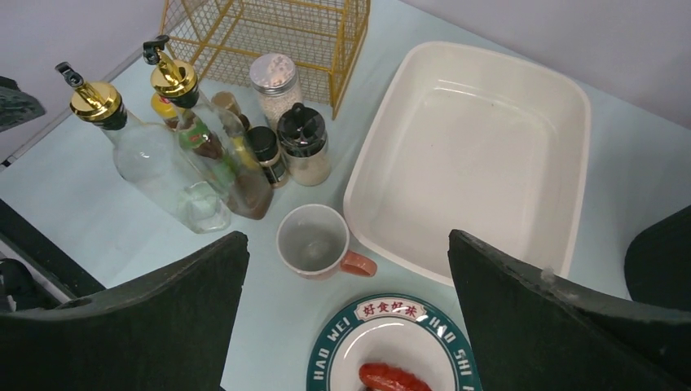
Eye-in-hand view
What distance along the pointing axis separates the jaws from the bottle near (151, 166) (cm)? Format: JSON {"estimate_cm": 15.5}
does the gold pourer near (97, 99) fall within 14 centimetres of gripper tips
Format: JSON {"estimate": false}
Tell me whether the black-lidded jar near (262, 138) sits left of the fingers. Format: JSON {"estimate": true}
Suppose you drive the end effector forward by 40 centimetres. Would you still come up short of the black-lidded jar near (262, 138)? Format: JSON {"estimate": false}
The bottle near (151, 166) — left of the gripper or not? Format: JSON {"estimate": true}
